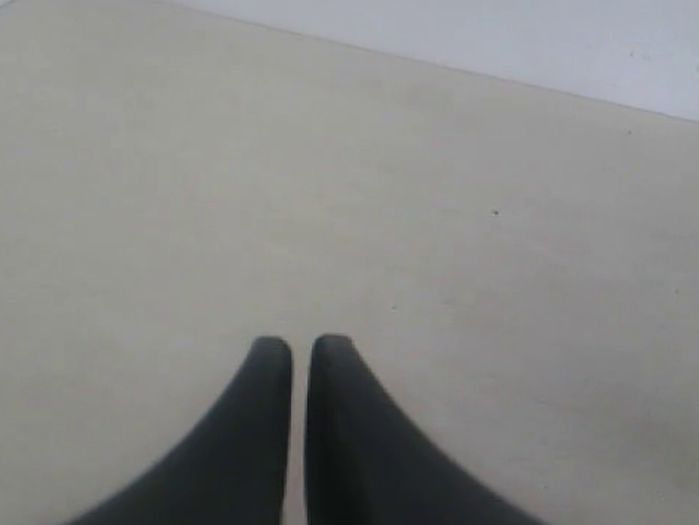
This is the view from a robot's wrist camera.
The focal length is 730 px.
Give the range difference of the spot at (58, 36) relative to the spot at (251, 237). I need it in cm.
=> ~17.5 centimeters
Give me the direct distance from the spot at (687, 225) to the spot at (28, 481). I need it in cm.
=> ~43.2 centimeters
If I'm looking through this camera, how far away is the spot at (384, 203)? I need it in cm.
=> ~47.7 centimeters
